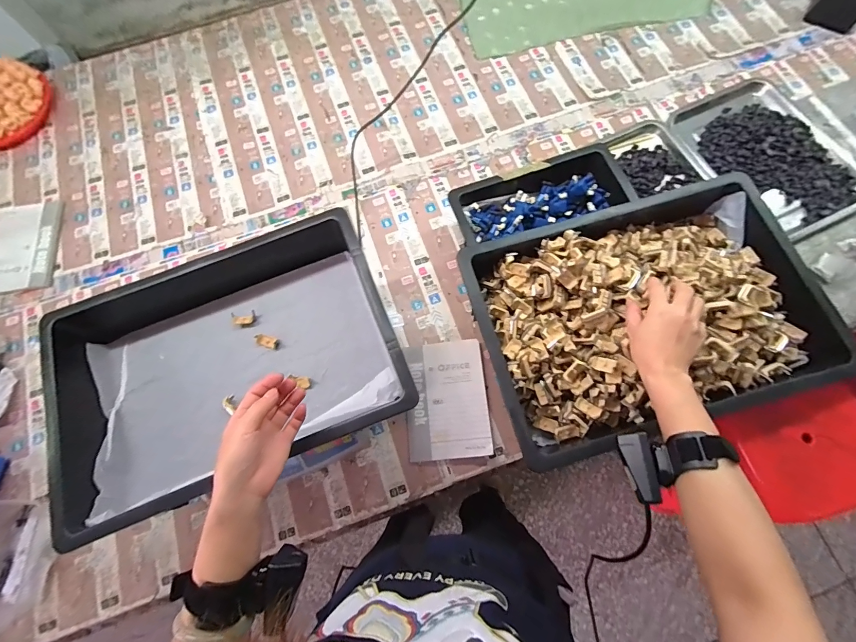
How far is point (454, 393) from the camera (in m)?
0.642
